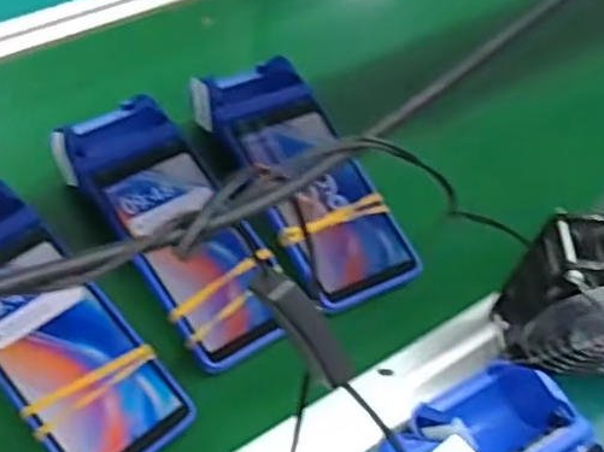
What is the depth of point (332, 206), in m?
0.532
